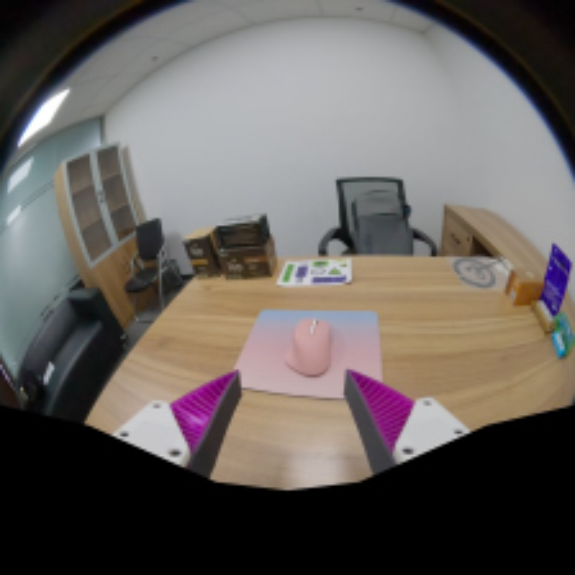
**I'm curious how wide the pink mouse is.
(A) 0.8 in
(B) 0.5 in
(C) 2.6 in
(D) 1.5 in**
(C)

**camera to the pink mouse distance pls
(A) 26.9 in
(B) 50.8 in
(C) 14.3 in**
(C)

